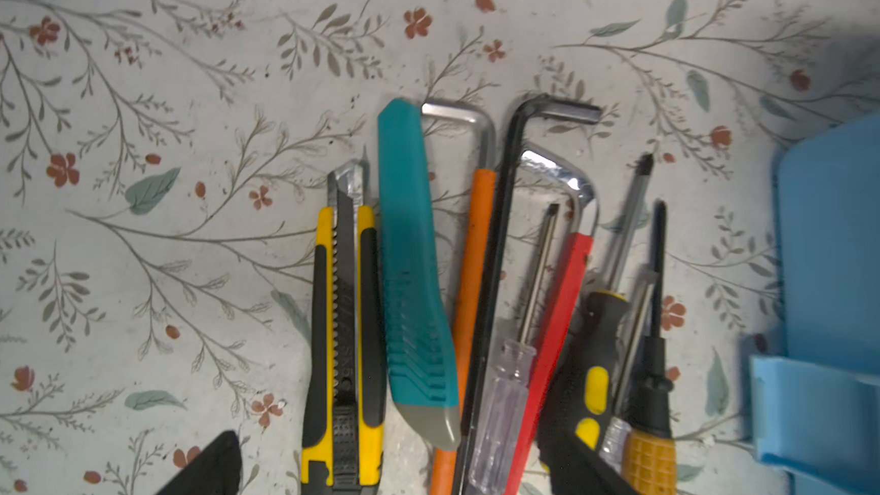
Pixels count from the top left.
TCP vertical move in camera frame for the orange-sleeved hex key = up
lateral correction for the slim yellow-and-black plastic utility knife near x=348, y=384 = left
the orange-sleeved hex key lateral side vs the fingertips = right
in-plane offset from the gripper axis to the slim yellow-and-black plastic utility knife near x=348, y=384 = left: 2.0 cm, then down: 3.6 cm
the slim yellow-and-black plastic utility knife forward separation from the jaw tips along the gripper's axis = 5.8 cm
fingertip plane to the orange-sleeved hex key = 13.2 cm
